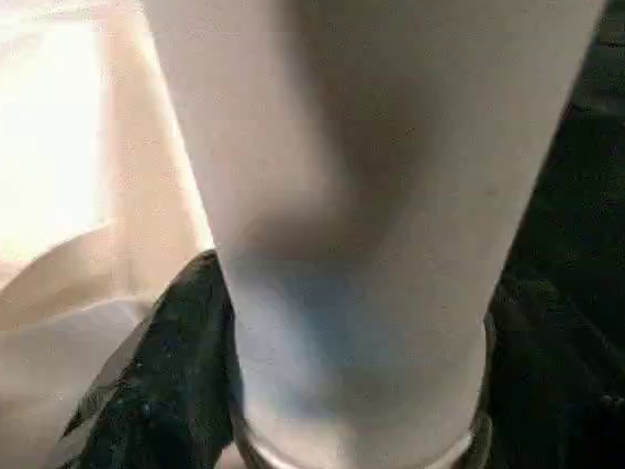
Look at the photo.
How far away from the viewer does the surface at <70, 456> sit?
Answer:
5.2 cm
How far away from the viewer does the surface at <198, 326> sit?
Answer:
7.3 cm
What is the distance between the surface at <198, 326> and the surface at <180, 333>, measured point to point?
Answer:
0.3 cm
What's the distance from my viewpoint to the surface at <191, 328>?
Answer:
7.3 cm
